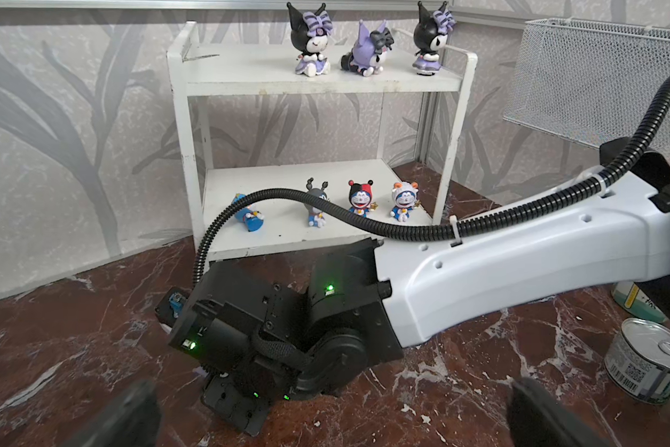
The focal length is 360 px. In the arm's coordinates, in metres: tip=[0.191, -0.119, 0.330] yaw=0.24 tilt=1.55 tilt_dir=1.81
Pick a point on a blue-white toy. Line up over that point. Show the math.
Blue-white toy: at (252, 218)
Spot straight below the gripper: below the picture
Gap right in the picture ≈ -0.083 m
Gap up in the picture ≈ 0.300 m
Picture right, in the arm's axes = (cos(yaw), sin(yaw)) = (cos(0.24), sin(0.24)) = (0.971, 0.238)
Picture up, in the arm's axes = (-sin(yaw), cos(yaw)) = (-0.238, 0.971)
Move = gap right × picture right + gap up × picture up = -0.083 × (0.971, 0.238) + 0.300 × (-0.238, 0.971) = (-0.152, 0.272) m
New position = tip + move = (0.191, -0.119) + (-0.152, 0.272) = (0.039, 0.153) m
Distance to move = √((-0.152)² + 0.272²) = 0.312 m
Lined up before the move (within 0.02 m)? 0.312 ≥ 0.02, so no
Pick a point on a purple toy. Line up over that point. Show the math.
Purple toy: at (438, 22)
Spot straight below the gripper: below the picture
Gap right in the picture ≈ 0.101 m
Gap up in the picture ≈ 0.321 m
Picture right, in the arm's axes = (cos(yaw), sin(yaw)) = (cos(0.24), sin(0.24)) = (0.971, 0.238)
Picture up, in the arm's axes = (-sin(yaw), cos(yaw)) = (-0.238, 0.971)
Move = gap right × picture right + gap up × picture up = 0.101 × (0.971, 0.238) + 0.321 × (-0.238, 0.971) = (0.022, 0.336) m
New position = tip + move = (0.191, -0.119) + (0.022, 0.336) = (0.213, 0.217) m
Distance to move = √(0.022² + 0.336²) = 0.337 m
Lined up before the move (within 0.02 m)? 0.337 ≥ 0.02, so no
